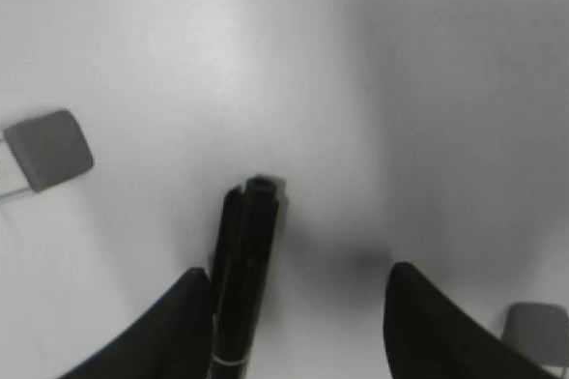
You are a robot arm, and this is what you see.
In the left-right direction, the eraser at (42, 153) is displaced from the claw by 5.7 centimetres to the left.
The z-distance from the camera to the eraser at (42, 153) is 10.5 centimetres.
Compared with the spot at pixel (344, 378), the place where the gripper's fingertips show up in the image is higher.
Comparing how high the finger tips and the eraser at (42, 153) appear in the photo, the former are lower.
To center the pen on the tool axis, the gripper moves 1.2 centimetres to the left and 2.5 centimetres up.
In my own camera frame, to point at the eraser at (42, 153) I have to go up.
